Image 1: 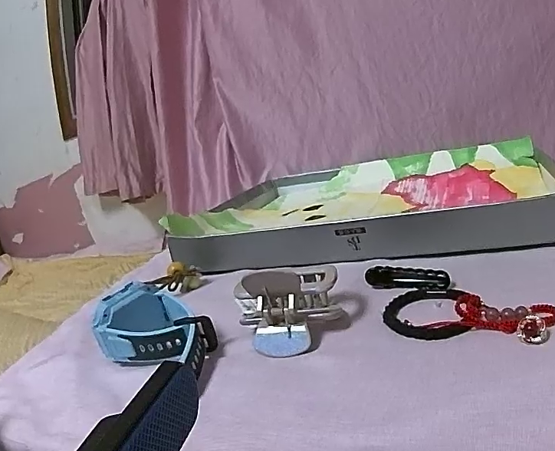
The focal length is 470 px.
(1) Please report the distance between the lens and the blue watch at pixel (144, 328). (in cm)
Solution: 28.2cm
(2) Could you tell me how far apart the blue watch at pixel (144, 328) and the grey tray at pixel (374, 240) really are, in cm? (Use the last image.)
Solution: 17.4cm
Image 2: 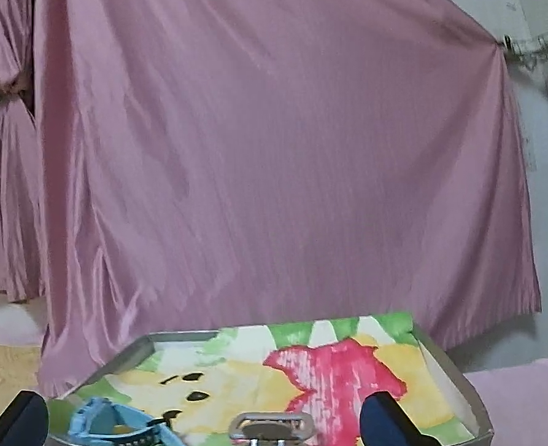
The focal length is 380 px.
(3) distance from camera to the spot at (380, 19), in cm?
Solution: 104.0cm
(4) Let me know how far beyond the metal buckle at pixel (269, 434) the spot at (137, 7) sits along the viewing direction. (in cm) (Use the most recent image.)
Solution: 87.9cm
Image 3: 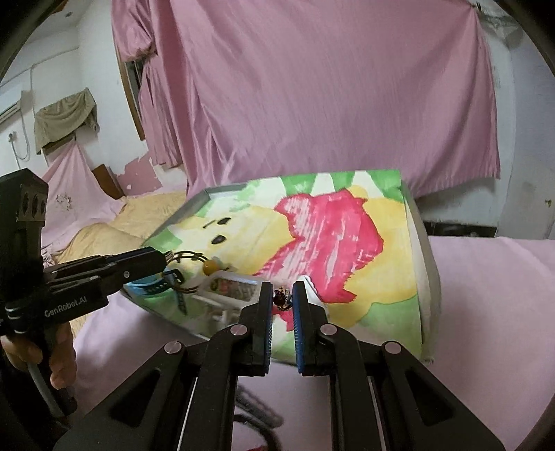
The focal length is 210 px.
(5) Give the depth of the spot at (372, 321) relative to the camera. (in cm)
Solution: 14.7cm
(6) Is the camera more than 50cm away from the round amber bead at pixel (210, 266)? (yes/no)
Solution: No
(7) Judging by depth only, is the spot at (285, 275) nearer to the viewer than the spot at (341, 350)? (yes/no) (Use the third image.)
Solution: No
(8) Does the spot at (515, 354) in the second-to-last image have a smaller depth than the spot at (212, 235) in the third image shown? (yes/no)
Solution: No
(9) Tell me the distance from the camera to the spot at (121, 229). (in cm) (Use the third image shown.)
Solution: 134.2cm
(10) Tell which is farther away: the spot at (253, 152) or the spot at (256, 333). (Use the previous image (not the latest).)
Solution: The spot at (253, 152)
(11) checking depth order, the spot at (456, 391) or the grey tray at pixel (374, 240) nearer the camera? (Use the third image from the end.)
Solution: The spot at (456, 391)
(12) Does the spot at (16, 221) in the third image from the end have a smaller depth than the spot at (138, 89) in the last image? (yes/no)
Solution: No
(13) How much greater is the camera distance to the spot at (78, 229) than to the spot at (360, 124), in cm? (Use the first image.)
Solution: 85.6cm
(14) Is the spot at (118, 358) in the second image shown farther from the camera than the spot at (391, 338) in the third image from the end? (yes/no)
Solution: Yes
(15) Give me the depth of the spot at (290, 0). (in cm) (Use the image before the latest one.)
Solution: 106.2cm
